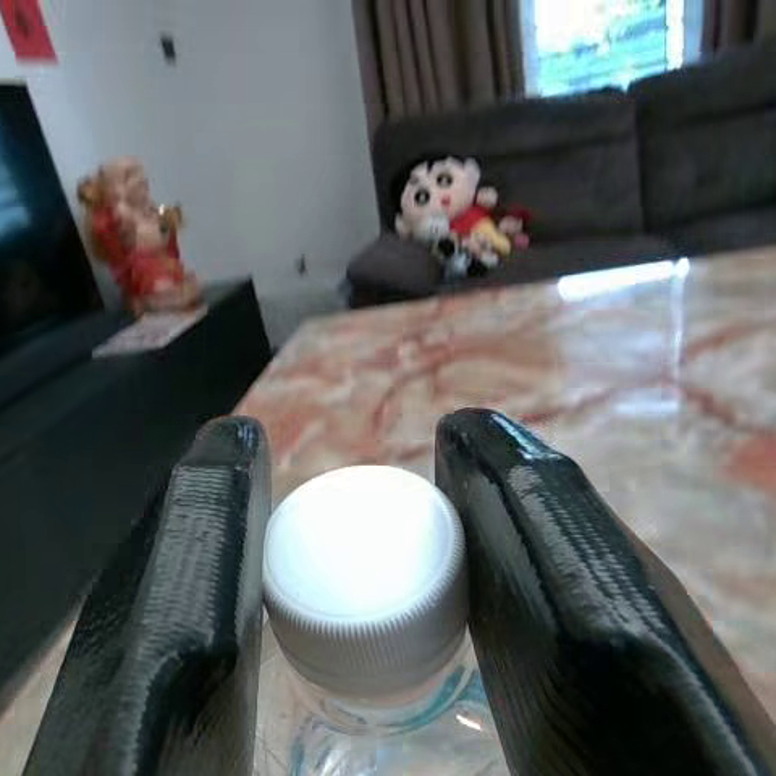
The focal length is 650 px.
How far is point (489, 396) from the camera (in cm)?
46.7
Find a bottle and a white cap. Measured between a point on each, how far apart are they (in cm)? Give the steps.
Bottle: at (380, 694), depth ~ 8.0 cm
White cap: at (366, 577), depth ~ 7.9 cm
Gap in the image plane ~ 1.5 cm
Depth gap = 8.0 - 7.9 = 0.1 cm
Total distance = sqrt(gap in the image plane**2 + depth gap**2) = sqrt(1.5**2 + 0.1**2) = 1.5 cm
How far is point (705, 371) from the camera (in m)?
0.430
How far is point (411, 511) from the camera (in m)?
0.086
